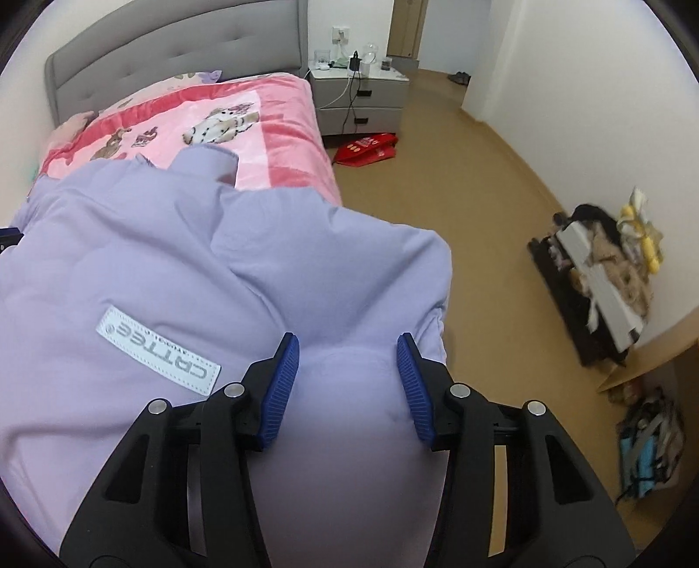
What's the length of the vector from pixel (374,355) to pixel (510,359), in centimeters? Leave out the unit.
92.1
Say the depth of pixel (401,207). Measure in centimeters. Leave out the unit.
107.1
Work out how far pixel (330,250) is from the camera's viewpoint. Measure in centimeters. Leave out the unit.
12.5
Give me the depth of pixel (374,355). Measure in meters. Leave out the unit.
0.112
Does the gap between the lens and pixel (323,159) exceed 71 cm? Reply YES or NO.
NO
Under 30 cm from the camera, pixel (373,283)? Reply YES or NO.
YES
